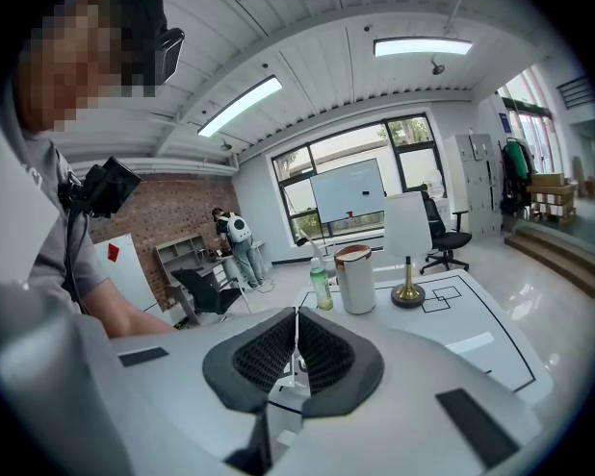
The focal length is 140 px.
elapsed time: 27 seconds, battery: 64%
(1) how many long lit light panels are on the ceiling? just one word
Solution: two
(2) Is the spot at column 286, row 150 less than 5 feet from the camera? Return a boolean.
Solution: False
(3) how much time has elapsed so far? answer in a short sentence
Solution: 27 seconds have elapsed.
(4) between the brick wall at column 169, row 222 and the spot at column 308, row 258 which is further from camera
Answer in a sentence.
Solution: Comparing how far the brick wall at column 169, row 222 and the spot at column 308, row 258 are from the camera, the farther is the spot at column 308, row 258.
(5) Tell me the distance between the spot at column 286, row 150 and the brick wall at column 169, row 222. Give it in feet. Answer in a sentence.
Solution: Measured in 3D, the distance from the spot at column 286, row 150 to the brick wall at column 169, row 222 is 9.1 feet.
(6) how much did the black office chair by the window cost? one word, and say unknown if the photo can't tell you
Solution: unknown
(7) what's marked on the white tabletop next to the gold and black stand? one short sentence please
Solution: it has overlapping squares drawn in black outline.
